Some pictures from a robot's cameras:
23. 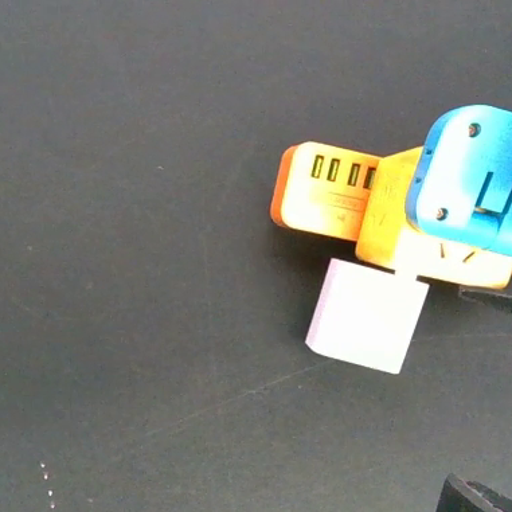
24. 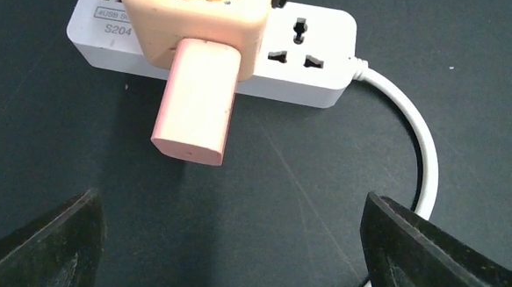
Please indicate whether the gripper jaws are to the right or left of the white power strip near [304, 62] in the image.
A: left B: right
A
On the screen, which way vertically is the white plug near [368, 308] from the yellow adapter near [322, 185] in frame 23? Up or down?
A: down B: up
A
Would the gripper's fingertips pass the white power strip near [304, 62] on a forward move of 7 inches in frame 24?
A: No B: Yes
B
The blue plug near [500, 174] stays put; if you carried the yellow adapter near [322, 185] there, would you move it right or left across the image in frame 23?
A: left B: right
B
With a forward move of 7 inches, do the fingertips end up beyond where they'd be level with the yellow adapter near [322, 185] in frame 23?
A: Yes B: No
B
